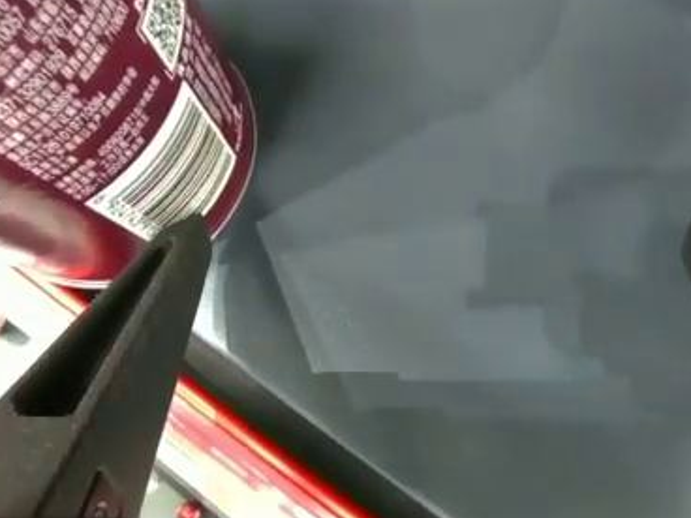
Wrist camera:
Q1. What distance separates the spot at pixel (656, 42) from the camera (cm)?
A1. It's roughly 14.9 cm from the lens.

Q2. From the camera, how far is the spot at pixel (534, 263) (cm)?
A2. The depth is 13.9 cm.

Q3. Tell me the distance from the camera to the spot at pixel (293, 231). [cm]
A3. It's roughly 15.1 cm from the lens.

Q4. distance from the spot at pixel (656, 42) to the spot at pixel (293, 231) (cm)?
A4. Straight line: 10.2 cm.

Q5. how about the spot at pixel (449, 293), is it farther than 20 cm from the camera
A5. no

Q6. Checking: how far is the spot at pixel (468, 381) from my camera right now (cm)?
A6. Depth: 13.6 cm.

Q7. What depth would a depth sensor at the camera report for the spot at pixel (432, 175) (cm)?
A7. The spot at pixel (432, 175) sits about 14.6 cm away.

